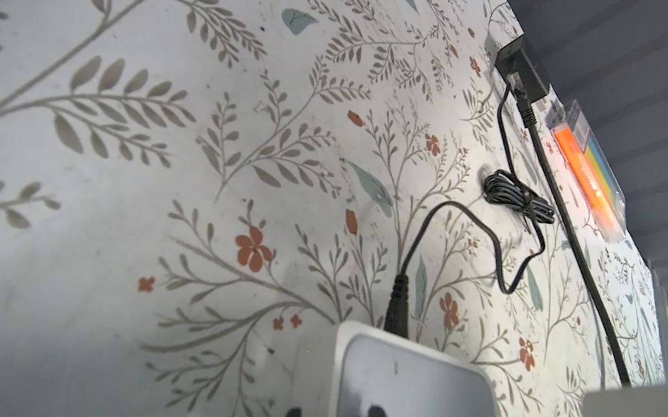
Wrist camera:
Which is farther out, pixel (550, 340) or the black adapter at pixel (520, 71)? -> The black adapter at pixel (520, 71).
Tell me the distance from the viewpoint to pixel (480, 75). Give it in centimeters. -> 30.9 centimeters.
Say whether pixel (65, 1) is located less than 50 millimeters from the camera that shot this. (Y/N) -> N.
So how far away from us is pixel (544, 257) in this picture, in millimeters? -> 281 millimeters.
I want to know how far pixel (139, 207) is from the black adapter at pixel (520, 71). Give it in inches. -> 13.2 inches.
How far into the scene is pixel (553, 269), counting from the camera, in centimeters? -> 28.3 centimeters.
